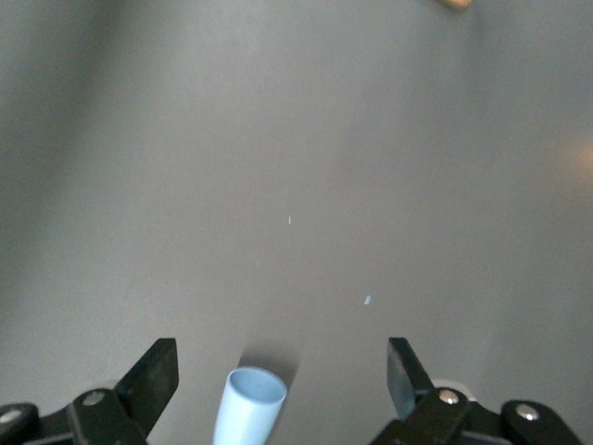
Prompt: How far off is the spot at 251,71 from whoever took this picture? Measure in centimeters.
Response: 48.6 centimeters

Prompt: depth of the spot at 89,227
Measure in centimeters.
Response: 46.8 centimeters

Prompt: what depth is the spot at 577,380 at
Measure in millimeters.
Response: 550 millimeters

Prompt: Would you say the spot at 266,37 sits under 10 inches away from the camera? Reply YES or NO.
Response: NO

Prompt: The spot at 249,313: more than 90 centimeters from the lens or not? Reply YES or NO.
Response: NO

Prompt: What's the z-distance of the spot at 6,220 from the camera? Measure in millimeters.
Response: 456 millimeters

